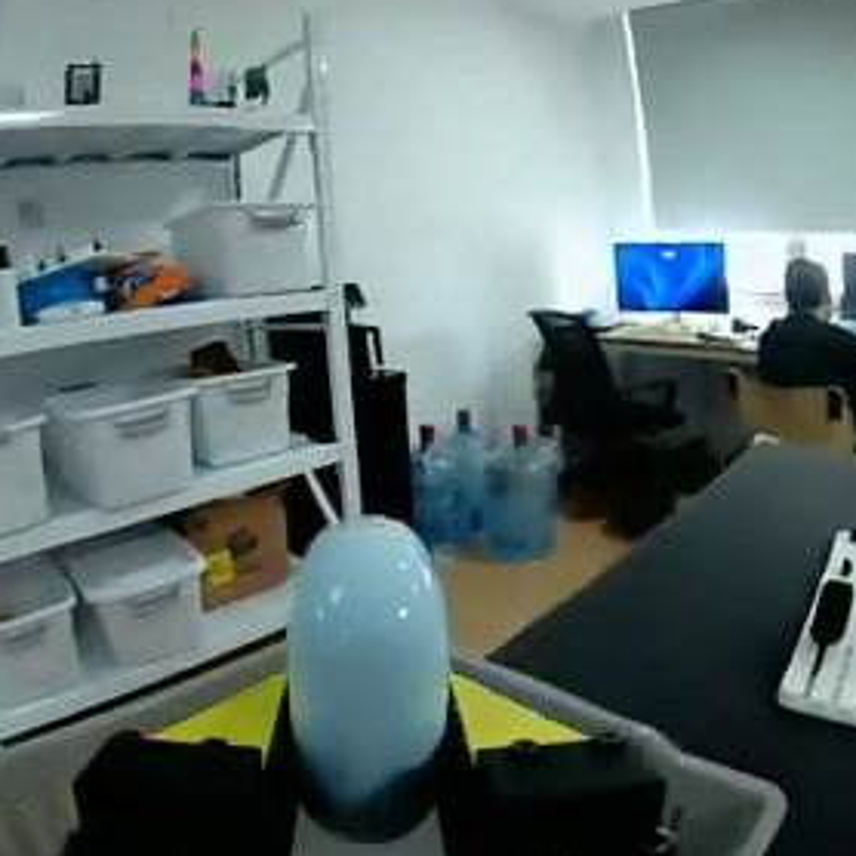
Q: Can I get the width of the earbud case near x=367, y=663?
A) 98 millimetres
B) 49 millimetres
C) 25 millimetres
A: C)
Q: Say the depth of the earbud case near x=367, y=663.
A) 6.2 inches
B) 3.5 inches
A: B)
